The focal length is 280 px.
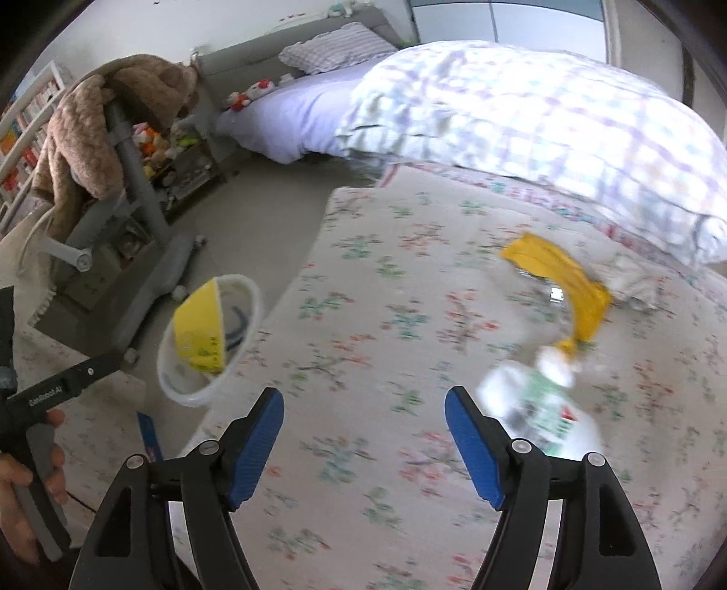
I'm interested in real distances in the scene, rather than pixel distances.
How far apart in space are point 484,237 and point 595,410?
0.667 feet

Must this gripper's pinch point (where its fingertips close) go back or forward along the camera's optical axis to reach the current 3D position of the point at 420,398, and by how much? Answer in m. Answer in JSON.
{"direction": "forward", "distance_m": 0.075}

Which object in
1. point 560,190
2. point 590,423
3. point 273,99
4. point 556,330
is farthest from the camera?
point 273,99

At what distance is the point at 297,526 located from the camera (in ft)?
0.548

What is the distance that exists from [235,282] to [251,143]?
1045 mm

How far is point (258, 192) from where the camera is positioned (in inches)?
44.79

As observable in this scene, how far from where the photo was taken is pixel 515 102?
23.4cm

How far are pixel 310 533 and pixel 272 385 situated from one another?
0.133m

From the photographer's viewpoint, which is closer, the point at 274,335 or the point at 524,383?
the point at 524,383

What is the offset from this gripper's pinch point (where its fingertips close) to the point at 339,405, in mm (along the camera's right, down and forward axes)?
(-22, 32, 86)

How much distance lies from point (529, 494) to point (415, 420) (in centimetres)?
14.8

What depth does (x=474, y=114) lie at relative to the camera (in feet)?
0.925

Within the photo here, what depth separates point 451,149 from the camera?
331mm

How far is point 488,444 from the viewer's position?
74 millimetres

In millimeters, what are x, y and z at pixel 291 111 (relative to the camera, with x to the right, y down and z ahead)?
(-234, -657, 684)

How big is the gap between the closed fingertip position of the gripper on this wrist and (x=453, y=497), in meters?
0.110

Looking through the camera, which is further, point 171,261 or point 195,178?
point 195,178

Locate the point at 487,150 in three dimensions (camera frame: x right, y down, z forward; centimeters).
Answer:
(15.5, -21.6, 28.5)

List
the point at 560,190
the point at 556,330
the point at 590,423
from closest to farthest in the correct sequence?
the point at 590,423
the point at 556,330
the point at 560,190

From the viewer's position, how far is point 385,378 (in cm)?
21.9

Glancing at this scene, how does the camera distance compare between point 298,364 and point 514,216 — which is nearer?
point 298,364

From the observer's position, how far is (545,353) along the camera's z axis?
0.182 metres

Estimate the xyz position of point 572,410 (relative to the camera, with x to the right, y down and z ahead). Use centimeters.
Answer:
(14.4, 6.3, 14.8)

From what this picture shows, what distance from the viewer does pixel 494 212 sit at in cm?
28.6

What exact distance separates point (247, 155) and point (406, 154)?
61.50 inches

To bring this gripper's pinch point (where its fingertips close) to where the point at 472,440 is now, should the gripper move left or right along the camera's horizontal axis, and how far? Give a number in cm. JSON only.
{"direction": "right", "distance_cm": 3.5}

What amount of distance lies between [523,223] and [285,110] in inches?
33.72
